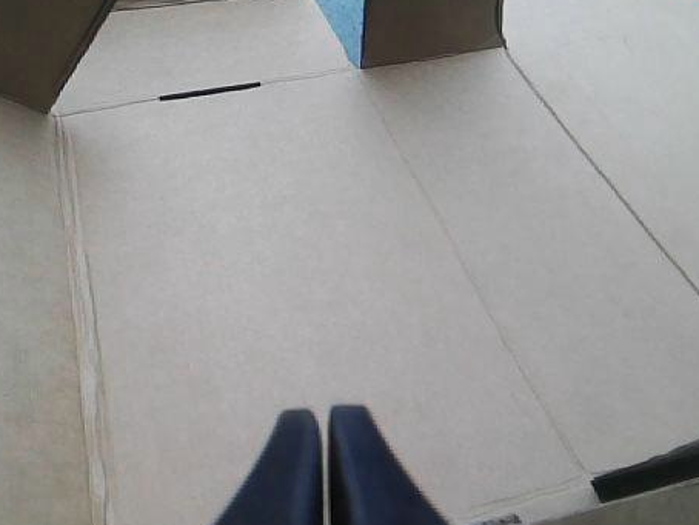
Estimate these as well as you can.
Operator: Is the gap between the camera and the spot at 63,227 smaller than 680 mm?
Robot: yes
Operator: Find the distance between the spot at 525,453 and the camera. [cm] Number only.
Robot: 29.9
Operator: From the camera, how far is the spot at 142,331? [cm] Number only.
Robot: 32.9
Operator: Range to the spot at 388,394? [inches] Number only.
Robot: 12.4
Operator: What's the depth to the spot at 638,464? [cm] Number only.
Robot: 29.8
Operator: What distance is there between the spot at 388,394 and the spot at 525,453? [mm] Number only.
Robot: 57
